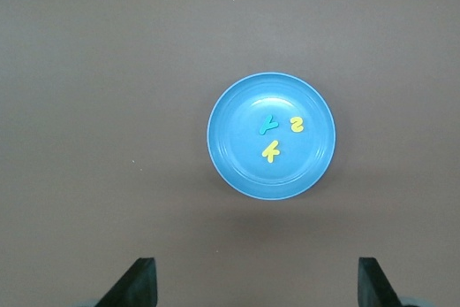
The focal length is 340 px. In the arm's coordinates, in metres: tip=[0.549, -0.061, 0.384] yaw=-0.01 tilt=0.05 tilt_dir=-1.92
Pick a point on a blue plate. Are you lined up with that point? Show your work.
Blue plate: at (270, 132)
Spot straight below the gripper: (277, 143)
Gap right in the image ≈ -0.010 m
Gap up in the image ≈ 0.017 m
Image right, in the arm's axes = (cos(yaw), sin(yaw)) = (cos(-0.01), sin(-0.01)) = (1.000, -0.010)
Image up, in the arm's axes = (-sin(yaw), cos(yaw)) = (0.010, 1.000)
Move = gap right * image right + gap up * image up = -0.010 * (1.000, -0.010) + 0.017 * (0.010, 1.000) = (-0.010, 0.017) m
Goal = tip + move = (0.549, -0.061) + (-0.010, 0.017) = (0.539, -0.044) m
Length of the move = sqrt((-0.010)^2 + 0.017^2) = 0.01972 m
Lined up (within 0.02 m)? 0.01972 < 0.02, so yes
